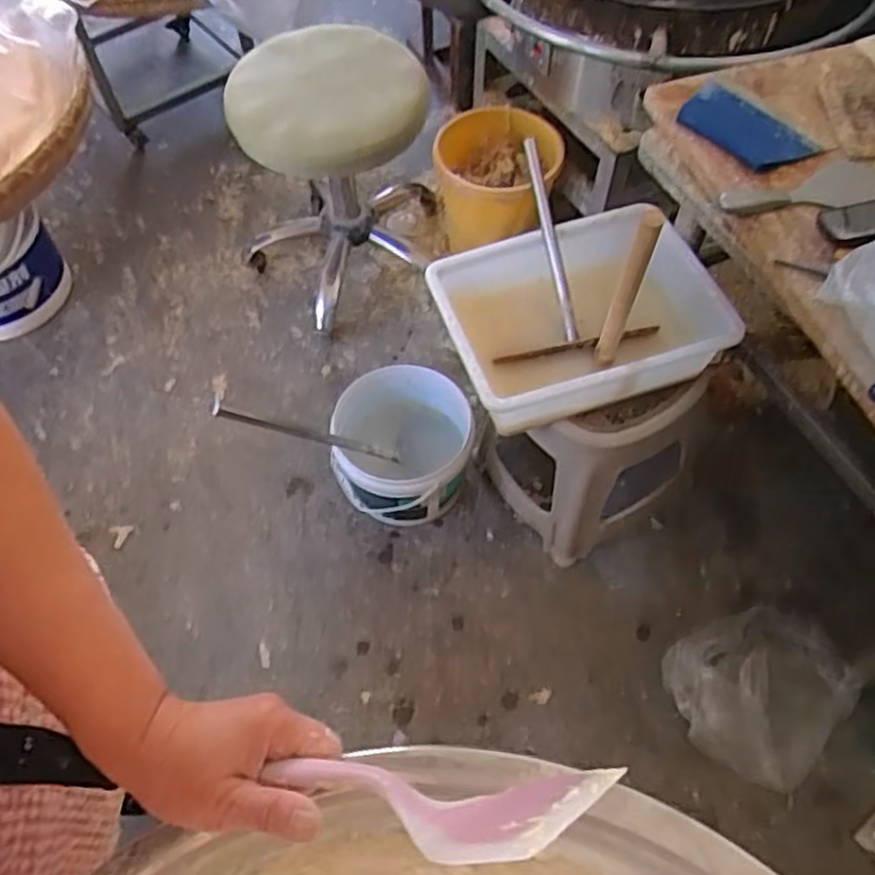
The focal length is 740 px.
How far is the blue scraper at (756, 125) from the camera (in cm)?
93.9
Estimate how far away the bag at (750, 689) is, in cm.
106.7
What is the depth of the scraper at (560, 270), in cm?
104.1
